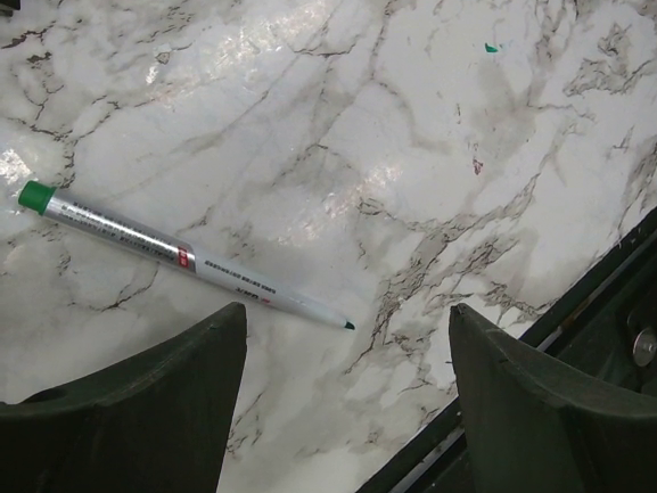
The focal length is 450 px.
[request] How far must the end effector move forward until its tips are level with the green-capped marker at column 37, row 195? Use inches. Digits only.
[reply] 1
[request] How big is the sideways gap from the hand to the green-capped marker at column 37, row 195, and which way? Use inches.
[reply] 4 left
